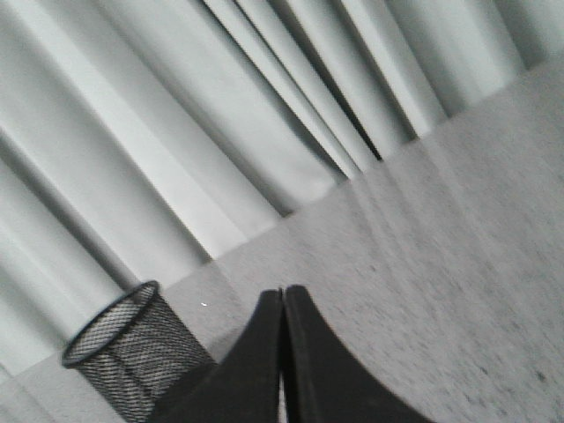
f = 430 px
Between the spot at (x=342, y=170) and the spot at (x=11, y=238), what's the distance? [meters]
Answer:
0.501 m
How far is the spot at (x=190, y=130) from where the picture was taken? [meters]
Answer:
0.612 m
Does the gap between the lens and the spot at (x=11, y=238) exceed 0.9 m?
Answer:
no
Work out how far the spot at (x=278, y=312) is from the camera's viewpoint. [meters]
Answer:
0.096 m
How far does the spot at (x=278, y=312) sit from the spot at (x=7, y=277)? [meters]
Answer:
0.774 m
